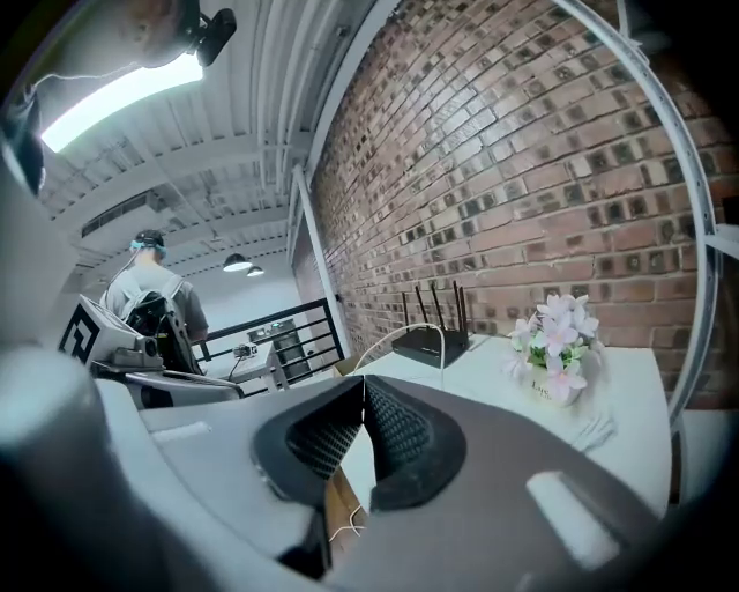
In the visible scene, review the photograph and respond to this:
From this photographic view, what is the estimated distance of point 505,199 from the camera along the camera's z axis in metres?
0.389

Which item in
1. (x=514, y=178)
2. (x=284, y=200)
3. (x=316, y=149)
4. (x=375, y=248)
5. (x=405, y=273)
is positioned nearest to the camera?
(x=514, y=178)

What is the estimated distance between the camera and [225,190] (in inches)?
69.48

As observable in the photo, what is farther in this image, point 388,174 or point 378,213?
point 378,213

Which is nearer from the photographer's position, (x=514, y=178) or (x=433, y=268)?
(x=514, y=178)

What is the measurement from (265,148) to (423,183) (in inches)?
62.62

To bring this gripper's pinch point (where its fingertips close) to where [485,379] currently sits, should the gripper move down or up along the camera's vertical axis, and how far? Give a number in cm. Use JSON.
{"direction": "down", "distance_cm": 16.5}

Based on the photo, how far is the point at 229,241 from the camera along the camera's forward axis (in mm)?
3387

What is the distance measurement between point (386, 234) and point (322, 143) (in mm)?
1152

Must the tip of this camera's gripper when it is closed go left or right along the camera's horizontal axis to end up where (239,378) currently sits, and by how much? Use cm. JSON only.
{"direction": "left", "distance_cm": 72.3}

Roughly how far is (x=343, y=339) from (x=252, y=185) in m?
2.402

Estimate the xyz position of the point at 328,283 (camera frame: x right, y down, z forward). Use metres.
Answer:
(-0.409, -0.076, 1.697)

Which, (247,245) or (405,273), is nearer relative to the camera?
(405,273)

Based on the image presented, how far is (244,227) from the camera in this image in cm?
273.9

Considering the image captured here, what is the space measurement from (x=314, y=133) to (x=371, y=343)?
236.3cm

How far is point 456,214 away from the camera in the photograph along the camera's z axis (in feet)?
1.784

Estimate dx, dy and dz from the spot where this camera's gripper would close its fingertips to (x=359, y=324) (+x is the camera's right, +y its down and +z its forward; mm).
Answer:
(-89, 260, 1530)

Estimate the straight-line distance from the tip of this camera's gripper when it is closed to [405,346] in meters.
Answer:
0.529

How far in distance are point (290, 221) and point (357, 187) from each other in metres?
2.405

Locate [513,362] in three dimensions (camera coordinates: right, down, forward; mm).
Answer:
(256, 127, 246)

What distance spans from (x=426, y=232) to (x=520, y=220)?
36.3 cm

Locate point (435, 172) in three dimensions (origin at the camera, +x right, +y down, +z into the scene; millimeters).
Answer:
(245, -439, 550)

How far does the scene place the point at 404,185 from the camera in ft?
2.293

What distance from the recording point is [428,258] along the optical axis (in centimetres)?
71.5

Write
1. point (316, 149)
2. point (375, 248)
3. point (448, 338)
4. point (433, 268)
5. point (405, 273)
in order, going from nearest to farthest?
point (448, 338) → point (433, 268) → point (405, 273) → point (375, 248) → point (316, 149)

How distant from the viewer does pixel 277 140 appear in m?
1.200

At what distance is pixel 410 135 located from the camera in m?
0.569
